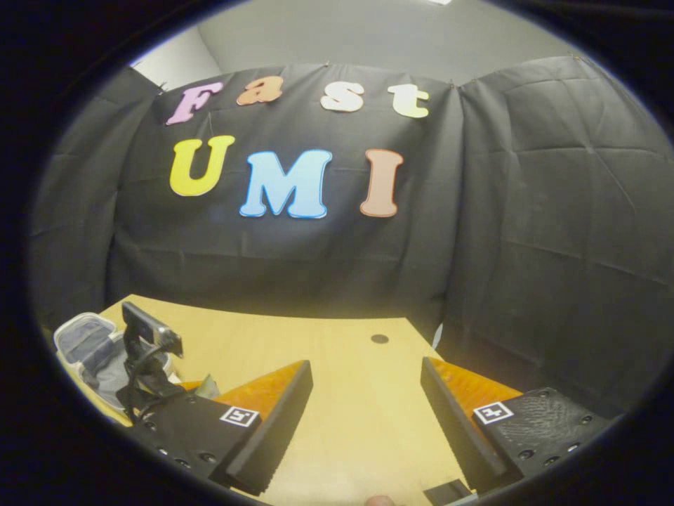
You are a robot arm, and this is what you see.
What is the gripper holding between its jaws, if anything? The gripper isn't holding anything.
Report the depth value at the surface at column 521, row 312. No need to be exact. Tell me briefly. I'd estimate 453 millimeters.
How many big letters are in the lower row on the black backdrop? There are three letters in the lower row.
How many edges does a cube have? A cube has twelve edges.
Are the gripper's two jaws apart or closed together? The two jaws are apart.
